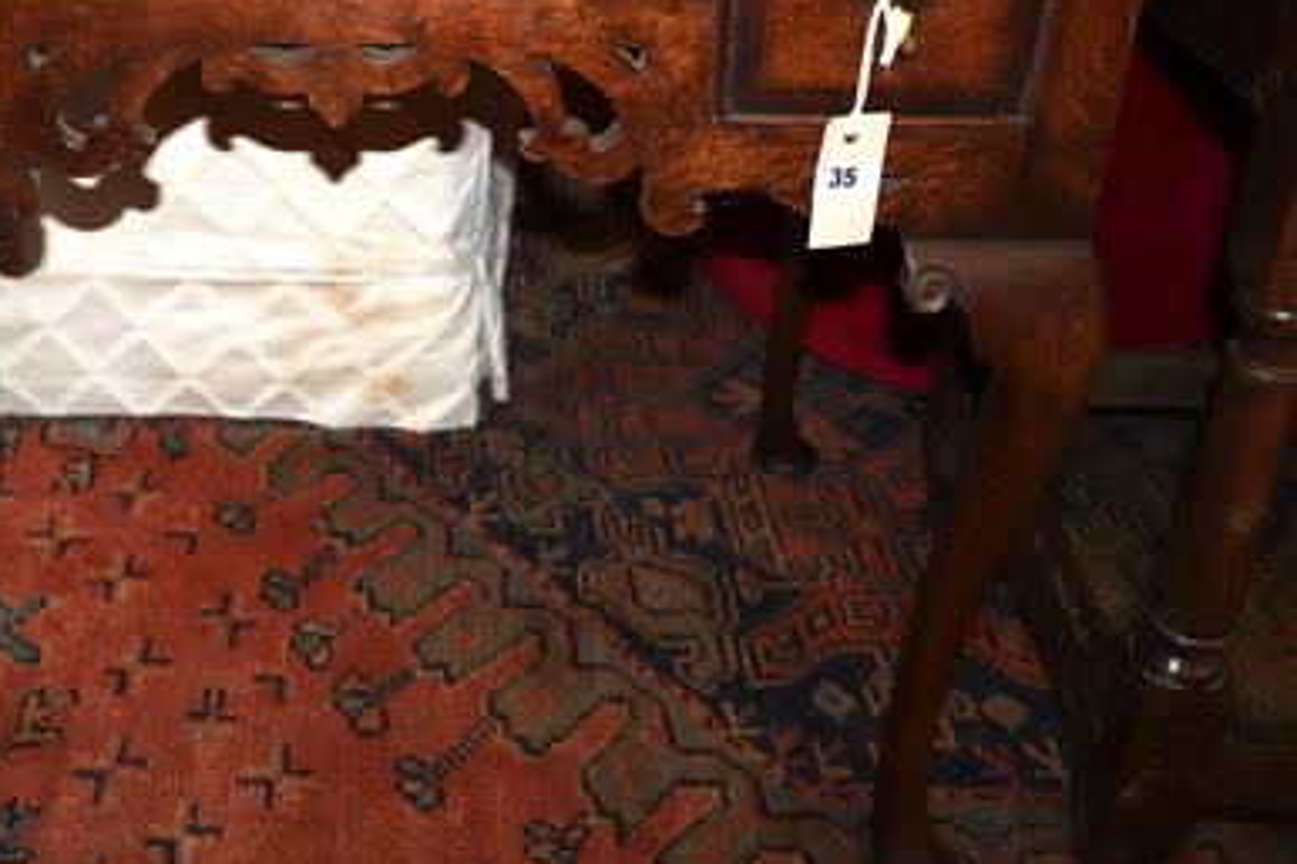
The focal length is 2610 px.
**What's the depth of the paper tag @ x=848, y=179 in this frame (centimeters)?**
124.3cm

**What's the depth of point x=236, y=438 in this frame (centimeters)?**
174.9cm

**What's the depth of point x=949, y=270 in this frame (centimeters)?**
126.3cm

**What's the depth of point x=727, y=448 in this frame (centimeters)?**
174.1cm

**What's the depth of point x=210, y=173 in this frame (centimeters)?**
167.1cm

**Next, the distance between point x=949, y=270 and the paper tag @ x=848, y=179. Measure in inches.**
2.8in

